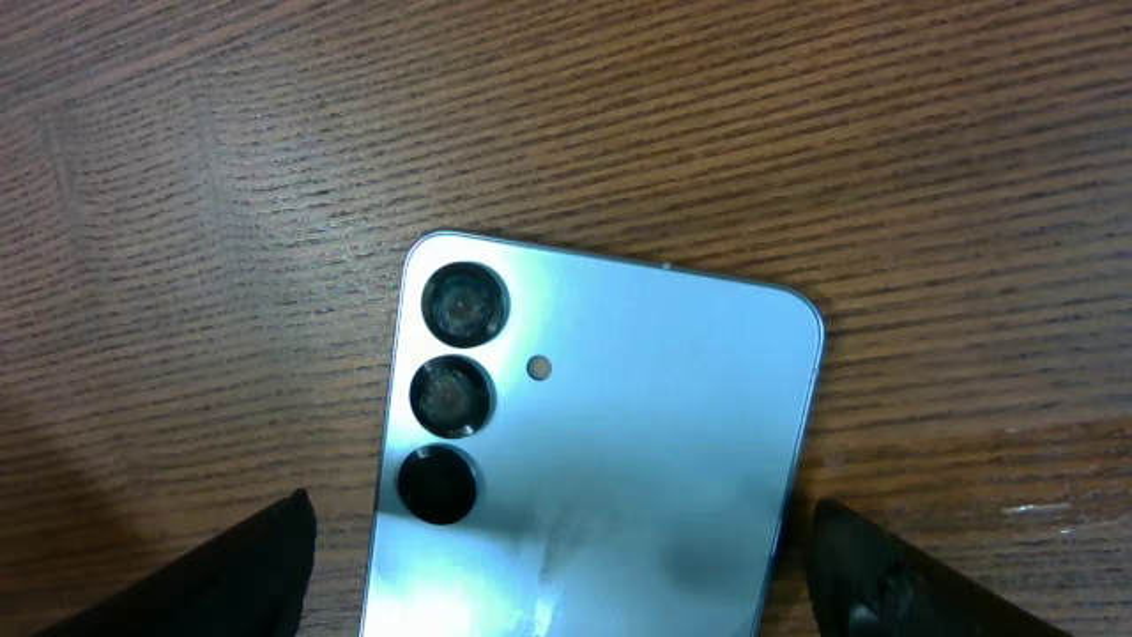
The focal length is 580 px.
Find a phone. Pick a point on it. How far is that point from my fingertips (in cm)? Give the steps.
Where the fingertips would meet: pixel (559, 527), depth ~ 9.5 cm
Phone: pixel (604, 379), depth ~ 9.4 cm
Ahead = object depth - fingertip depth = 9.4 - 9.5 = -0.1 cm
Right of the fingertips ~ 0.7 cm
Down from the fingertips ~ -2.5 cm
Total distance = sqrt(ahead**2 + right**2 + down**2) = sqrt((-0.1)**2 + 0.7**2 + (-2.5)**2) = 2.6 cm
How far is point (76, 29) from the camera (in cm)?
11.7
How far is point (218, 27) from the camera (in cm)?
11.2
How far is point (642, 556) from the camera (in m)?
0.096
